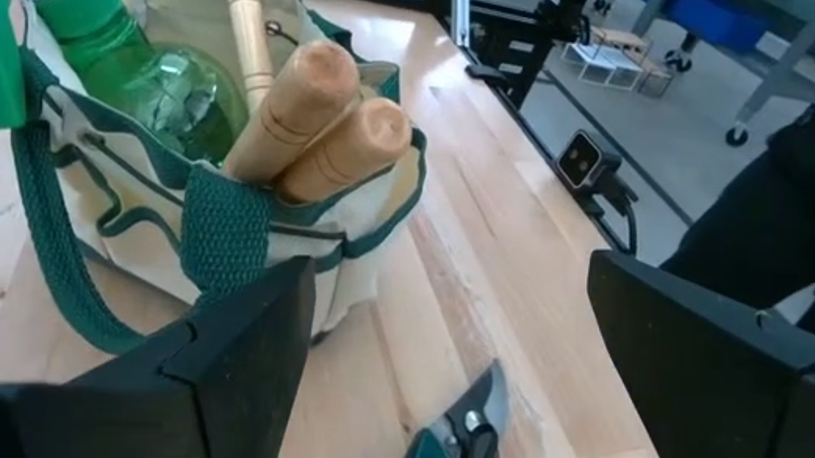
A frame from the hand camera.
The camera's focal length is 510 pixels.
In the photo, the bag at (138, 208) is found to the left of the gripper.
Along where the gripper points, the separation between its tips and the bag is 79 mm.
